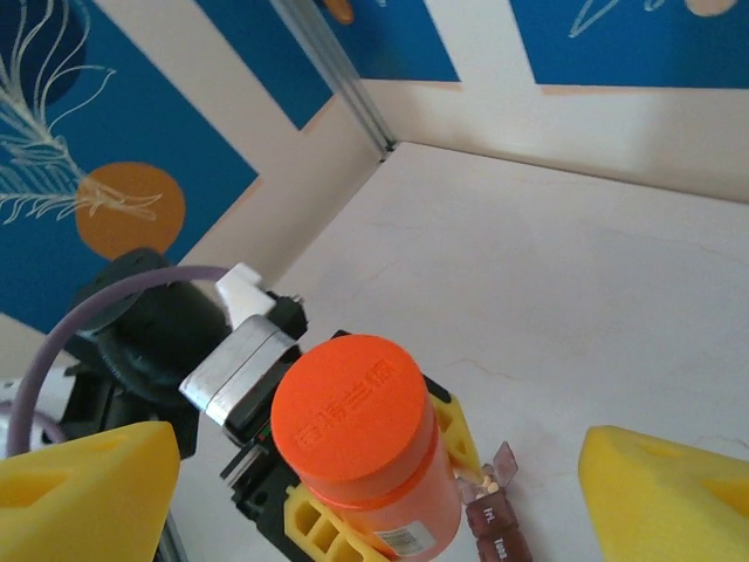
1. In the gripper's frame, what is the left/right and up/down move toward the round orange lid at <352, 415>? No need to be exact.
left: 7 mm, down: 23 mm
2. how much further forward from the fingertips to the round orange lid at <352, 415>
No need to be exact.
around 33 mm
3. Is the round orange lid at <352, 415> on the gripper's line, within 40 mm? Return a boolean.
true
